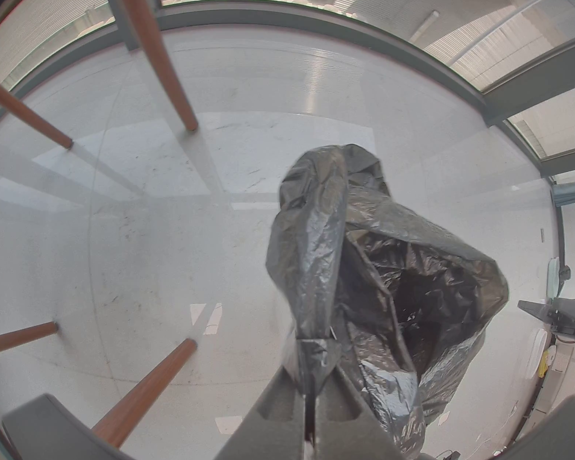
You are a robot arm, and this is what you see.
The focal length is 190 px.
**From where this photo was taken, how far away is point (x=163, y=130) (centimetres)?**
35.0

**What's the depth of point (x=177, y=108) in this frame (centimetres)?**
27.7

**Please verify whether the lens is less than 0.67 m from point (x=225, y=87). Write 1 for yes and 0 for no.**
1

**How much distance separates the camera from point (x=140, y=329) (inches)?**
11.2

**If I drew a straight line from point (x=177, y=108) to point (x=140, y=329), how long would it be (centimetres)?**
40.1

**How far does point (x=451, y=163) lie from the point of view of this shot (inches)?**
20.2

